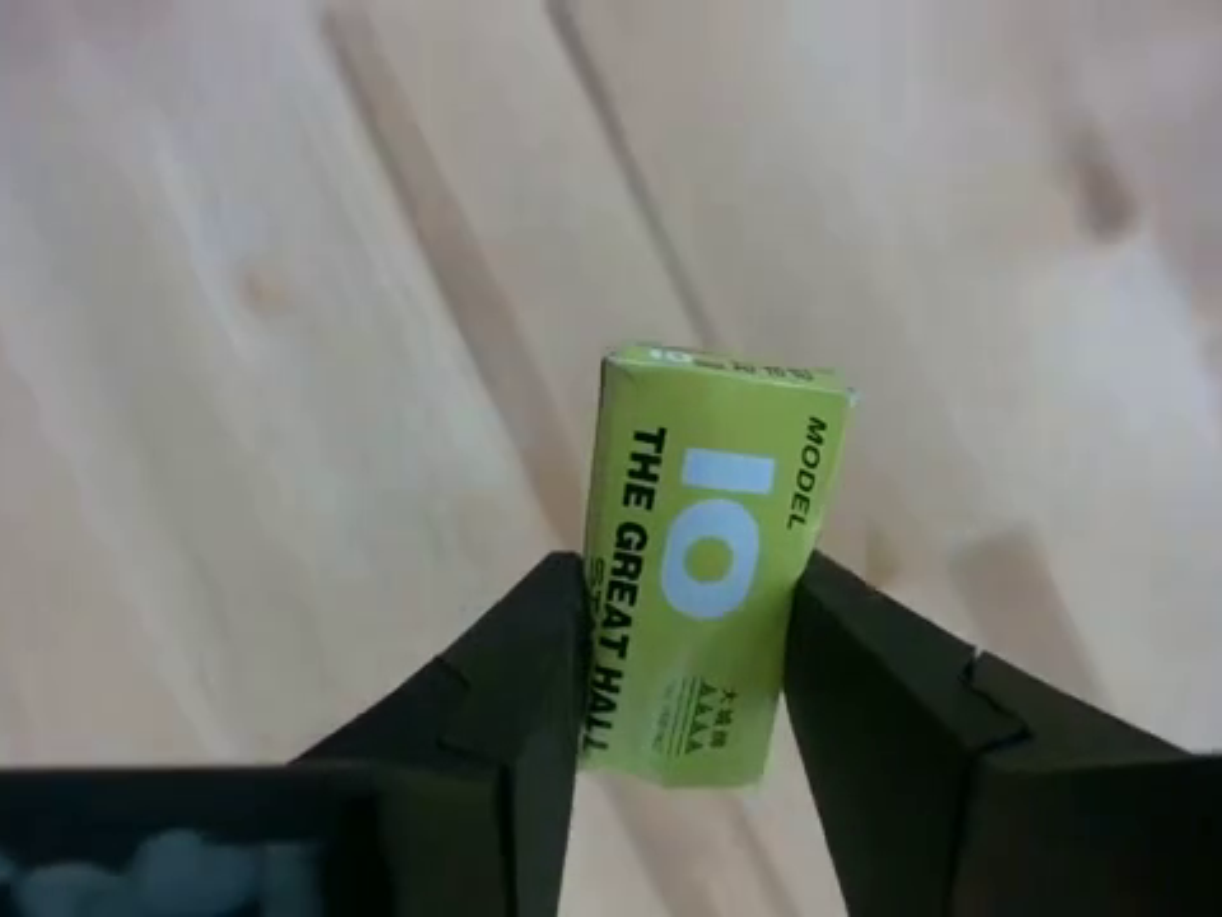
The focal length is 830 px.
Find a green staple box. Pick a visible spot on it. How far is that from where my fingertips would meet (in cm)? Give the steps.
Where the fingertips would meet: at (697, 598), depth ~ 10.9 cm
Green staple box: at (719, 429), depth ~ 8.9 cm
Ahead = object depth - fingertip depth = 8.9 - 10.9 = -2.0 cm
Right of the fingertips ~ 0.0 cm
Down from the fingertips ~ -2.2 cm
Total distance = sqrt(ahead**2 + right**2 + down**2) = sqrt((-2.0)**2 + 0.0**2 + (-2.2)**2) = 3.0 cm
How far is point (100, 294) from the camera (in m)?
0.169
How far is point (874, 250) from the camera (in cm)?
16.2
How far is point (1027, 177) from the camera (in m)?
0.161
